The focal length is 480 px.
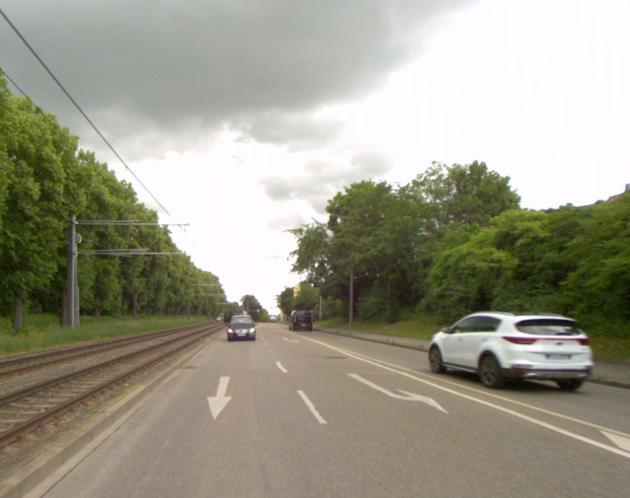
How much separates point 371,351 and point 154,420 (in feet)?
47.1

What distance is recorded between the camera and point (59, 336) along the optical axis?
23.0m

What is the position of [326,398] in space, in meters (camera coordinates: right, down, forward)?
(0.15, 2.88, 8.95)

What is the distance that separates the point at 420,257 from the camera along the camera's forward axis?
133 ft

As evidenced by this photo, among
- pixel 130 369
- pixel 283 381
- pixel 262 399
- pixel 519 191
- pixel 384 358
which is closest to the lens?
pixel 262 399

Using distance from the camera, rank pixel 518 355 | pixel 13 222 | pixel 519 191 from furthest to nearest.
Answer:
1. pixel 519 191
2. pixel 13 222
3. pixel 518 355

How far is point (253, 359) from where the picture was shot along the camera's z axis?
16.7m

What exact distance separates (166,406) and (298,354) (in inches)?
426

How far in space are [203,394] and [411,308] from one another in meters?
32.1

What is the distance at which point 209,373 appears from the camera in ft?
43.0

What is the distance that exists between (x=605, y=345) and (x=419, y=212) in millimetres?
30432

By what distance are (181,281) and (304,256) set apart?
86.3 ft

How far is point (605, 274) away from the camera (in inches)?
599

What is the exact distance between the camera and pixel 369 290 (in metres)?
50.7

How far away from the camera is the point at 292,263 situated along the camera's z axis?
58.0 m

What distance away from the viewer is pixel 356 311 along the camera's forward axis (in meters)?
58.3

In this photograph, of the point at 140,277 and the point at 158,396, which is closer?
the point at 158,396

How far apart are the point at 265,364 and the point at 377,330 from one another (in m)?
24.1

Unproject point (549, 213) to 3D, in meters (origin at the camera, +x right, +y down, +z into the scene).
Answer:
(9.97, -1.31, 23.41)

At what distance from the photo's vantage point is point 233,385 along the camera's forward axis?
422 inches

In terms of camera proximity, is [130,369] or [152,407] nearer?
[152,407]

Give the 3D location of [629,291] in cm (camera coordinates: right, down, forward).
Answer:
(965, 152, 1685)
